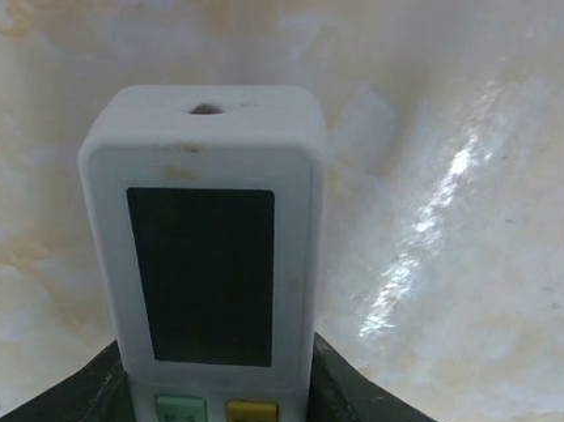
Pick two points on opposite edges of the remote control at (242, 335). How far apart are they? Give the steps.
True size ≈ 3.6 cm
Edge pixels: (117, 335), (313, 335)
Size in pixels = 313 − 117 = 196 px
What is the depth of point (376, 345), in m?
0.152
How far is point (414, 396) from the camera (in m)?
0.160
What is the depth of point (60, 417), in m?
0.088
